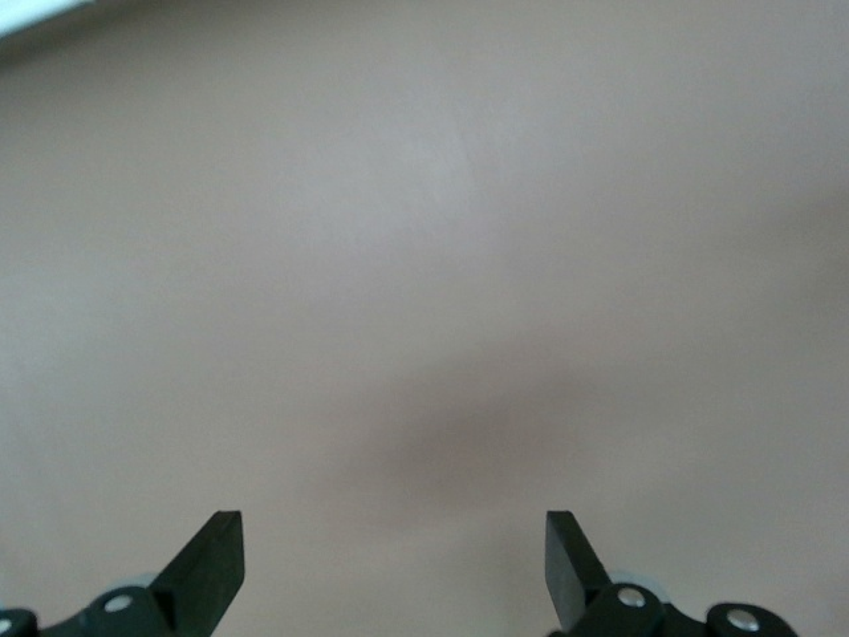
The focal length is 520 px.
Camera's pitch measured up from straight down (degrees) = 10
